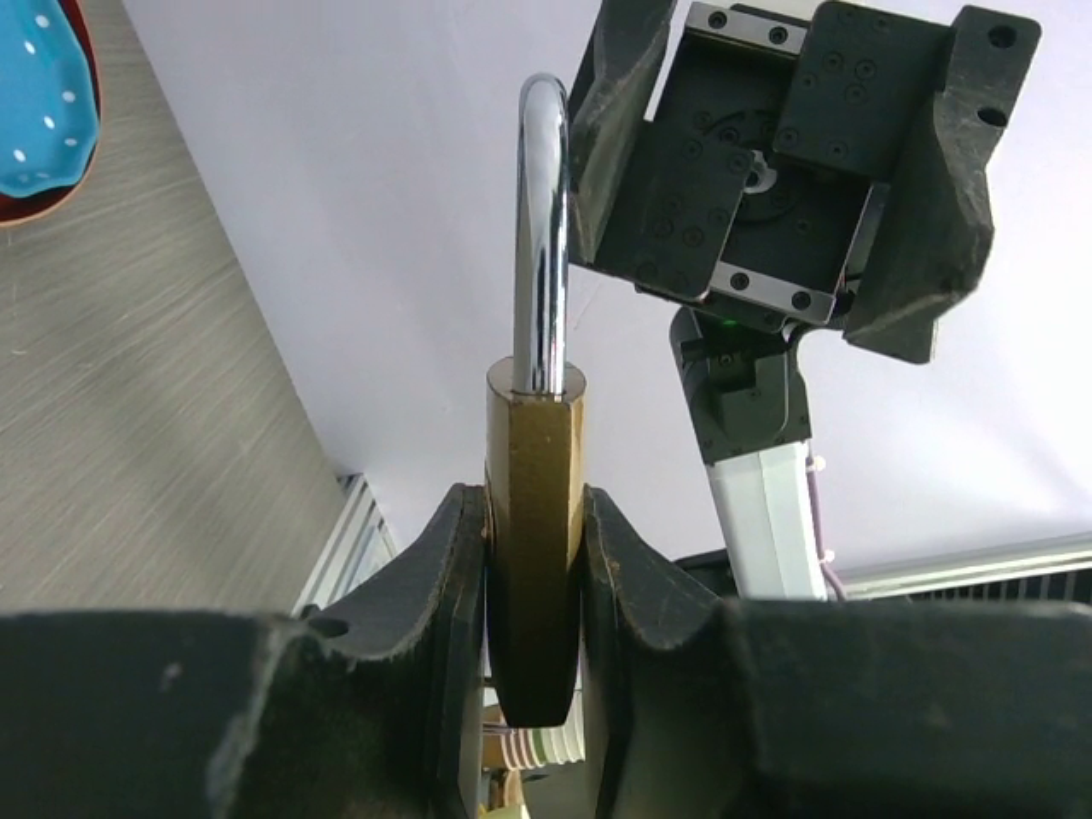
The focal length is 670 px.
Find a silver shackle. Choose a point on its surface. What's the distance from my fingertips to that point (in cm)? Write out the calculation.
Where the fingertips would meet: at (532, 495), depth ≈ 14.9 cm
Silver shackle: at (543, 118), depth ≈ 10.4 cm
Forward = object depth − fingertip depth = 10.4 − 14.9 = -4.5 cm
Right of the fingertips ≈ 0.3 cm
Down from the fingertips ≈ -6.4 cm
Straight-line distance = √(forward² + right² + down²) = √((-4.5)² + 0.3² + (-6.4)²) = 7.8 cm
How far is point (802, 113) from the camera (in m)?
0.20
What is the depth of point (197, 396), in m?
0.56
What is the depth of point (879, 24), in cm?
19.7
